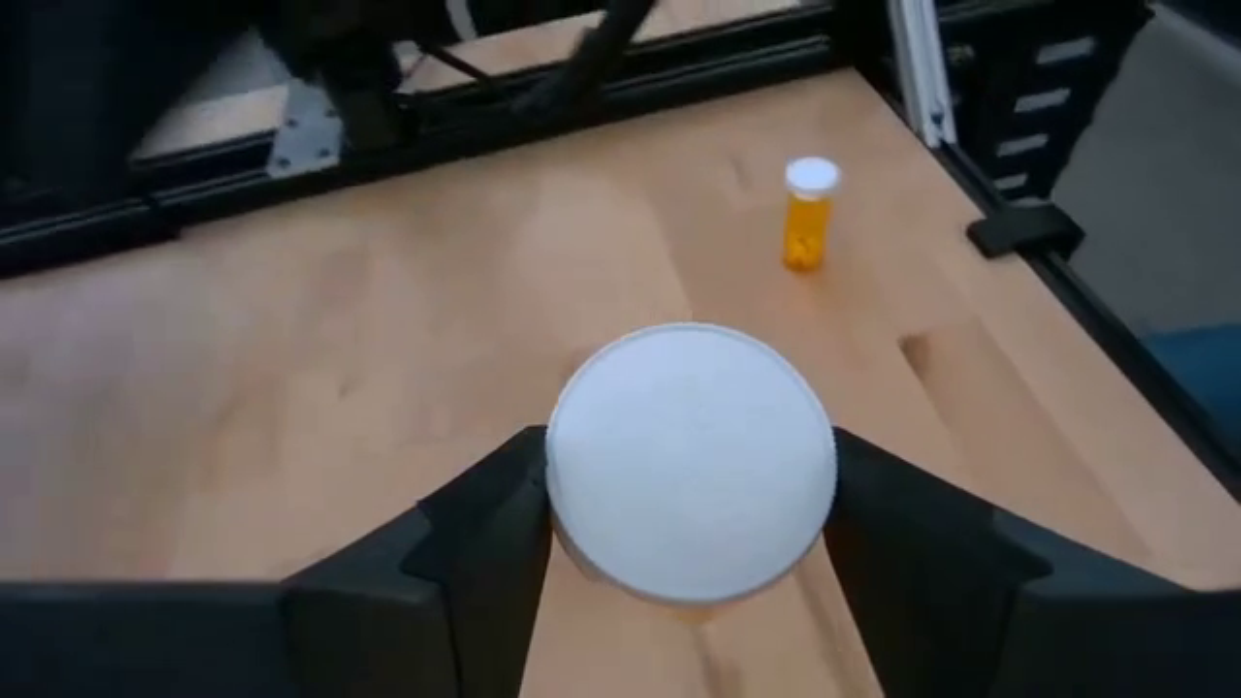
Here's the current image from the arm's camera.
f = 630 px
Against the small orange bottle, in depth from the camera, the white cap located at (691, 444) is closer.
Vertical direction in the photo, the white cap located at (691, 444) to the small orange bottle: up.
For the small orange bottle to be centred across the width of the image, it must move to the left.
